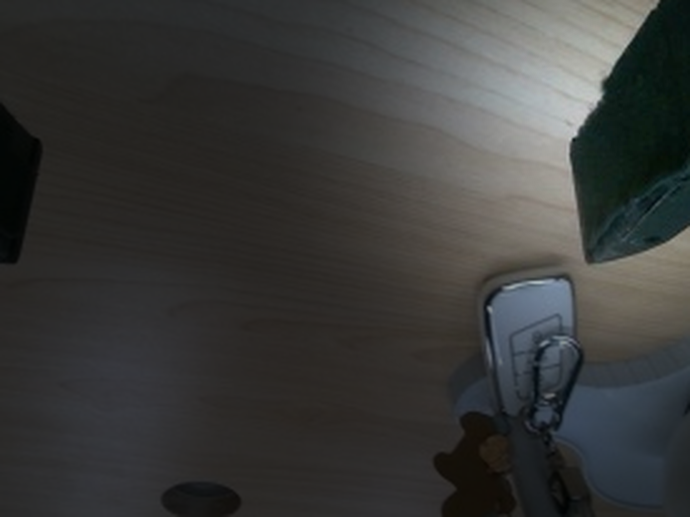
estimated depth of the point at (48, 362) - 256 millimetres
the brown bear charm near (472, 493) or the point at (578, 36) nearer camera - The point at (578, 36)
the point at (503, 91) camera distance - 186 millimetres
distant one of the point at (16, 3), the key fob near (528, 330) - The key fob near (528, 330)
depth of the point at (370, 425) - 300 millimetres
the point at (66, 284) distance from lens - 227 millimetres
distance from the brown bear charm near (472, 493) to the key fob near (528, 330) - 78 millimetres
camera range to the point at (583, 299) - 250 millimetres
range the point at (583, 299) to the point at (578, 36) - 122 millimetres
